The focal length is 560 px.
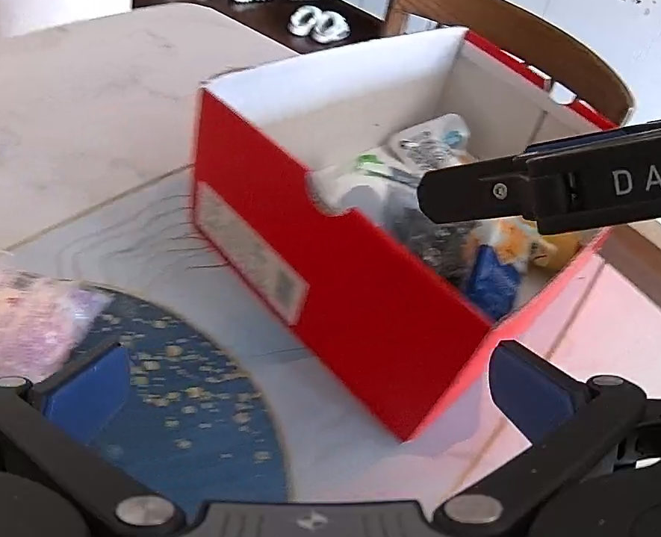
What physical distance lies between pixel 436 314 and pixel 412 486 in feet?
0.349

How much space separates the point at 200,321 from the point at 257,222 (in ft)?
0.227

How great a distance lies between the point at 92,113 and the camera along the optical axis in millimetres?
432

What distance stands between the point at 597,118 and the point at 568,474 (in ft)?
1.344

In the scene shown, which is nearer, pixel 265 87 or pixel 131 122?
pixel 265 87

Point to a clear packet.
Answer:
(18, 328)

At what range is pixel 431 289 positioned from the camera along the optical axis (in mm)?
234

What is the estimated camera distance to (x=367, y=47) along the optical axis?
1.258ft

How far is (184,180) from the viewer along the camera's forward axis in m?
0.404

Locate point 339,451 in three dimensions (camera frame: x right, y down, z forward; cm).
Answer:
(0.5, 9.8, 28.9)

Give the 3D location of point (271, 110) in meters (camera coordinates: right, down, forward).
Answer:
(-0.038, -0.102, 0.352)

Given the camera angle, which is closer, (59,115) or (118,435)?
(118,435)

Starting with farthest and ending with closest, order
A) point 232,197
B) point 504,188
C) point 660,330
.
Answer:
point 660,330 → point 232,197 → point 504,188

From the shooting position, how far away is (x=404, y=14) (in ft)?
2.849

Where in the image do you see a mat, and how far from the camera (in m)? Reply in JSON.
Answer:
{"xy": [197, 417], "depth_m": 0.282}

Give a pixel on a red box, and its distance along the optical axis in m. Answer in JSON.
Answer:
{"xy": [354, 283], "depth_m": 0.271}

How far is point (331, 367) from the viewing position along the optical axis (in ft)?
1.042

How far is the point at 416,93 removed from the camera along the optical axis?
18.46 inches

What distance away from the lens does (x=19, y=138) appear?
39.0 cm

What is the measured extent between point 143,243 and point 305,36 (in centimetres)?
220.2
